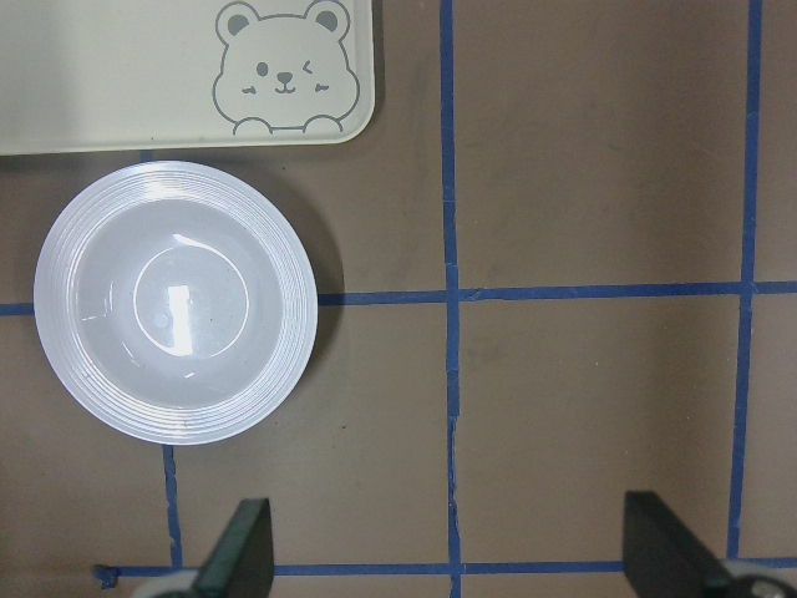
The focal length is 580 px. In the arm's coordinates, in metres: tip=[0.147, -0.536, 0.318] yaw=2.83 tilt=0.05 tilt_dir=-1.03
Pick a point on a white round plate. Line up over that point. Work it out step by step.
White round plate: pixel (176, 299)
Where the gripper would land: (431, 345)
Offset right in the picture ≈ -0.210 m
Offset up in the picture ≈ 0.043 m
Picture right, in the arm's axes = (cos(yaw), sin(yaw)) = (cos(2.83), sin(2.83)) = (-0.952, 0.307)
Picture up, in the arm's axes = (-sin(yaw), cos(yaw)) = (-0.307, -0.952)
Move = offset right × picture right + offset up × picture up = -0.210 × (-0.952, 0.307) + 0.043 × (-0.307, -0.952) = (0.187, -0.105) m
Target = tip + move = (0.147, -0.536) + (0.187, -0.105) = (0.334, -0.641) m
Distance to move = √(0.187² + (-0.105)²) = 0.214 m
Lined up already (within 0.02 m)? 0.214 ≥ 0.02, so no
